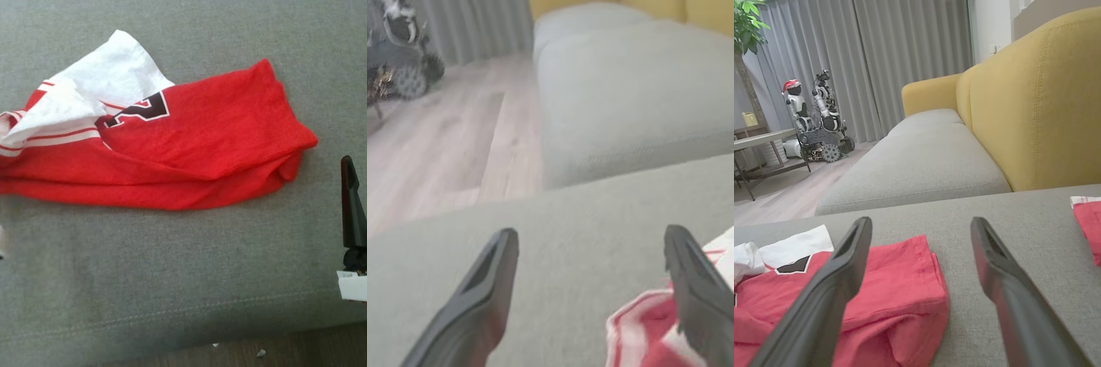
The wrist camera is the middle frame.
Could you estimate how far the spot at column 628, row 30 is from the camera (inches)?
48.6 in
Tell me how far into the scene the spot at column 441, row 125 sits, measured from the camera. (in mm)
1969 mm
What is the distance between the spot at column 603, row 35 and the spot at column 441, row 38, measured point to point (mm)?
2631 mm
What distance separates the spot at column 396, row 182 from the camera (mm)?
1455 mm
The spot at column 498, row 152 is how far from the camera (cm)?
151.8 cm
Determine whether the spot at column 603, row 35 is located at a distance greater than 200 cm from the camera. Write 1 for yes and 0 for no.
0
